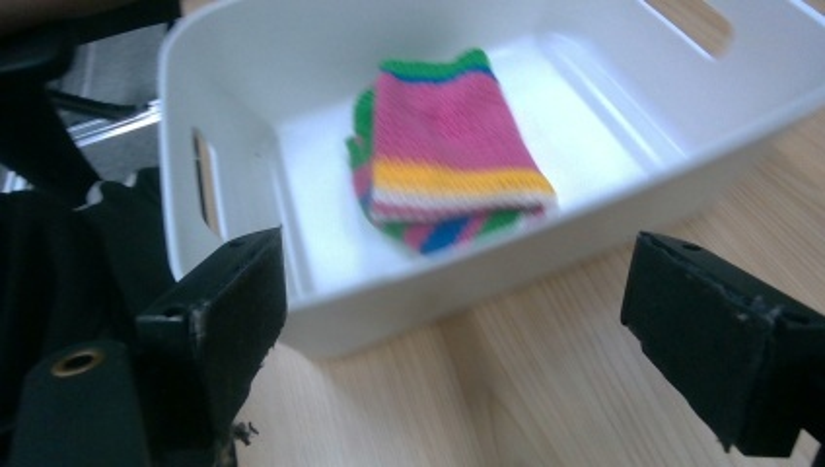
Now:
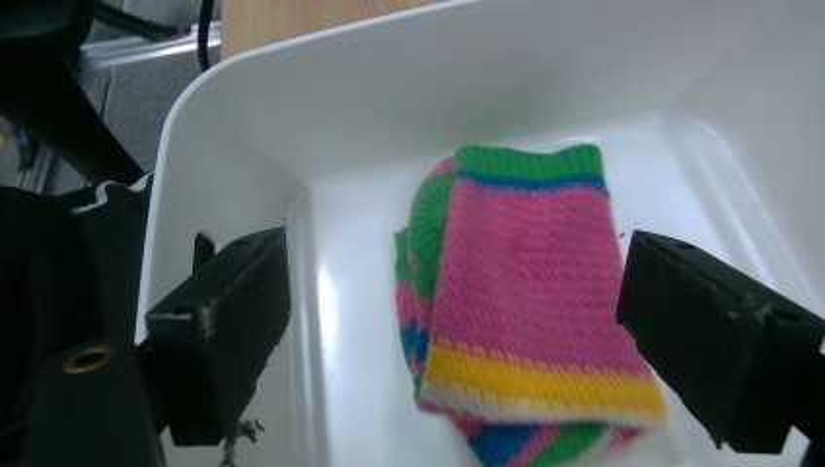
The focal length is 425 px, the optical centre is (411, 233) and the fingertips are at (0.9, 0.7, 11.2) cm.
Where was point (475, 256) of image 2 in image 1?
[400, 113]
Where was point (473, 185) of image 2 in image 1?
[394, 79]
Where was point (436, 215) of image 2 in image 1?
[369, 104]
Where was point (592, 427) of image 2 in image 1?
[510, 213]
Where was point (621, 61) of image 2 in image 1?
out of view
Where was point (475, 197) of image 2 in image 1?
[396, 85]
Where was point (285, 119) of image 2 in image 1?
[249, 62]
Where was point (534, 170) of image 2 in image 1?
[439, 70]
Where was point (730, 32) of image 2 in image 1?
out of view
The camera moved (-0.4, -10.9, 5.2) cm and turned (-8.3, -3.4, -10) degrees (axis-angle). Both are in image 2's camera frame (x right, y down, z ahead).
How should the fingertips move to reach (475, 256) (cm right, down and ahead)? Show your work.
In image 1: (400, 113)
Lens distortion: small
Corrected for the turn = (400, 113) rotated by (8.3, 3.4, 10) degrees = (453, 45)
Shift in y = 45 - 256 = -211 px
Pixels from centre = 45 - 233 = -188 px
Depth = (focal length · move down - pixels from centre · move ahead) / shift = (425 · (-10.9) - (-188) · 5.2) / (-211) = (-4632.5 - (-977.6)) / (-211) = -3654.9 / (-211) = 17.3 cm
Right of the camera = (x - centre x) · depth / focal length = (475 - 411) · 17.3 / 425 = 2.6 cm
Down from the camera = (y - centre y) · depth / focal length = (256 - 233) · 17.3 / 425 = 0.9 cm
Offset = (right, down, depth) - fingertips = (2.6, 0.9, 17.3) - (0.9, 0.7, 11.2) = (1.7, 0.2, 6.1) cm
Between the fingers? no
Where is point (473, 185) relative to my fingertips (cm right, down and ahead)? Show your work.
In image 1: (394, 79)
Lens distortion: small
Corrected for the turn = (394, 79) rotated by (8.3, 3.4, 10) degrees = (453, 7)
Shift in y = 7 - 185 = -178 px
Pixels from centre = 7 - 233 = -226 px
Depth = (focal length · move down - pixels from centre · move ahead) / shift = (425 · (-10.9) - (-226) · 5.2) / (-178) = (-4632.5 - (-1175.2)) / (-178) = -3457.3 / (-178) = 19.4 cm
Right of the camera = (x - centre x) · depth / focal length = (473 - 411) · 19.4 / 425 = 2.8 cm
Down from the camera = (y - centre y) · depth / focal length = (185 - 233) · 19.4 / 425 = -2.2 cm
Offset = (right, down, depth) - fingertips = (2.8, -2.2, 19.4) - (0.9, 0.7, 11.2) = (1.9, -2.9, 8.2) cm
Between the fingers? no
